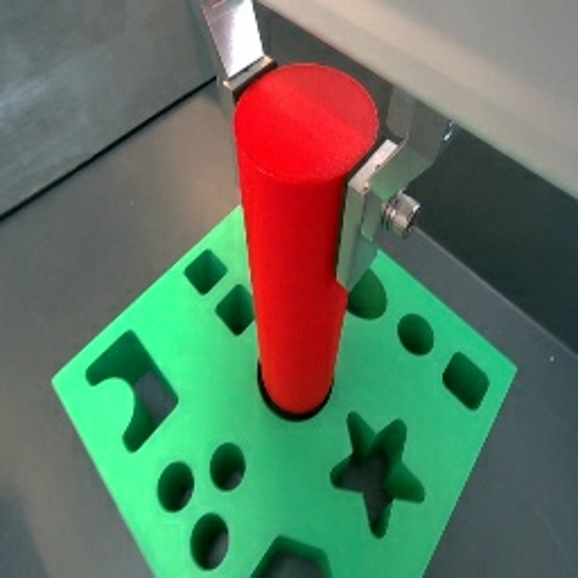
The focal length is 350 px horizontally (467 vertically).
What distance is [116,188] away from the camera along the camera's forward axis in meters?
0.390

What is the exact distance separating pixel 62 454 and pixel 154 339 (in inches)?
3.98

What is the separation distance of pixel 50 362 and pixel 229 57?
0.270 metres

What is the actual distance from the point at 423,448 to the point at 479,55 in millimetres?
196

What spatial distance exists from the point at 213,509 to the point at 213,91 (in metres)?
0.406

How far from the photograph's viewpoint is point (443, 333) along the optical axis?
25.6cm

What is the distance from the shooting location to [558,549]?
0.239 meters

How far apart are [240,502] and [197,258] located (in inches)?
5.73

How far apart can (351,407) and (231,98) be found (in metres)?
0.164

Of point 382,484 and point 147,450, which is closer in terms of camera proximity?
point 147,450

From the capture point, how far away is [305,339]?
0.163 meters

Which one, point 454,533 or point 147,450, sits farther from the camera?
point 454,533

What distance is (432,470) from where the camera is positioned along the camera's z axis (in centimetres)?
21.3

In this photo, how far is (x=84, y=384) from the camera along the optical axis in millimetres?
236

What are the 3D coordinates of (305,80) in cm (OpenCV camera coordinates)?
(0.9, -5.8, 13.0)

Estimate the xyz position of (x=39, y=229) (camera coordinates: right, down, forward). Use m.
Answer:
(-0.253, -0.047, 0.363)

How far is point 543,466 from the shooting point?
26.3cm

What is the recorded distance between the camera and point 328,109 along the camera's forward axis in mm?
123

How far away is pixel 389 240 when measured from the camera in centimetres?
36.0

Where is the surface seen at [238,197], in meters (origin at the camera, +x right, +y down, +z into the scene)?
(-0.048, -0.075, 0.385)

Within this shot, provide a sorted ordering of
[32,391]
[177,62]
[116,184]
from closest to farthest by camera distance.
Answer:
[32,391], [116,184], [177,62]

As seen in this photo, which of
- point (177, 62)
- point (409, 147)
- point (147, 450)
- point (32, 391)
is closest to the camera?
point (409, 147)

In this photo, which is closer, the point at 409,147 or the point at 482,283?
the point at 409,147
